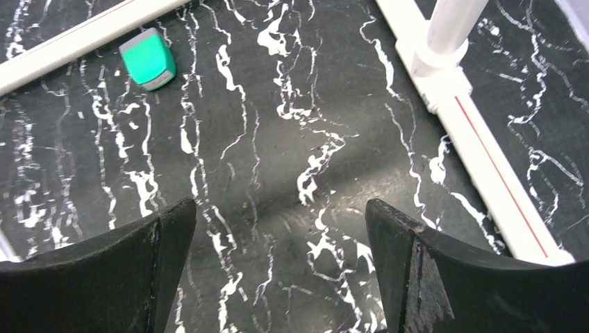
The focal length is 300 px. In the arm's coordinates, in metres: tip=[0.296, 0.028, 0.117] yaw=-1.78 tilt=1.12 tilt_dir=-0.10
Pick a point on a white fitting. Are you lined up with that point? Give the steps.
White fitting: pixel (131, 13)
Spot straight below the gripper: (312, 219)
Gap right in the image ≈ -0.179 m
Gap up in the image ≈ 0.214 m
Image right, in the arm's axes = (cos(yaw), sin(yaw)) = (cos(-1.78), sin(-1.78)) = (-0.208, -0.978)
Image up, in the arm's axes = (-sin(yaw), cos(yaw)) = (0.978, -0.208)
Move = gap right * image right + gap up * image up = -0.179 * (-0.208, -0.978) + 0.214 * (0.978, -0.208) = (0.247, 0.131) m
Target = tip + move = (0.296, 0.028) + (0.247, 0.131) = (0.543, 0.159) m
Distance to move = sqrt(0.247^2 + 0.131^2) = 0.280 m
Lined up (within 0.02 m)? 0.280 >= 0.02, so no
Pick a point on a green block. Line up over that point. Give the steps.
Green block: pixel (148, 59)
Spot straight below the gripper: (312, 219)
Gap right in the image ≈ -0.153 m
Gap up in the image ≈ 0.156 m
Image right, in the arm's axes = (cos(yaw), sin(yaw)) = (cos(-1.78), sin(-1.78)) = (-0.208, -0.978)
Image up, in the arm's axes = (-sin(yaw), cos(yaw)) = (0.978, -0.208)
Move = gap right * image right + gap up * image up = -0.153 * (-0.208, -0.978) + 0.156 * (0.978, -0.208) = (0.184, 0.117) m
Target = tip + move = (0.296, 0.028) + (0.184, 0.117) = (0.480, 0.145) m
Distance to move = sqrt(0.184^2 + 0.117^2) = 0.218 m
Lined up to begin with (within 0.02 m)? 0.218 >= 0.02, so no
